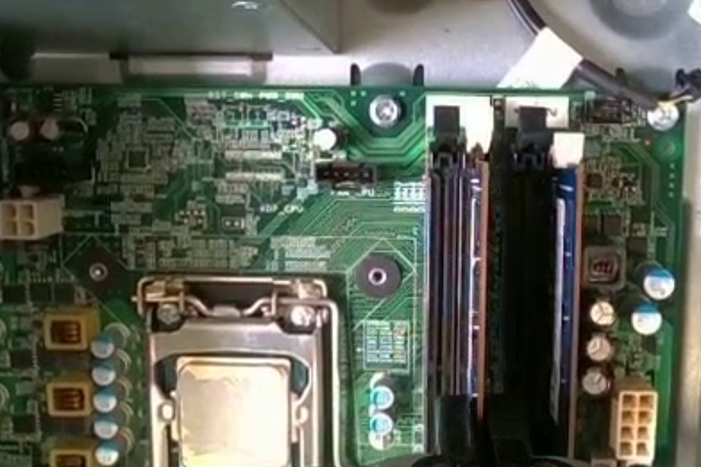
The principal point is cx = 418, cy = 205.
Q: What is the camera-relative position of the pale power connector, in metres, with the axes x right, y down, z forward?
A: (0.055, 0.055, 0.182)
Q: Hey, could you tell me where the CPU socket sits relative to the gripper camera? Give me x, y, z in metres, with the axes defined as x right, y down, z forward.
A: (-0.050, 0.053, 0.188)
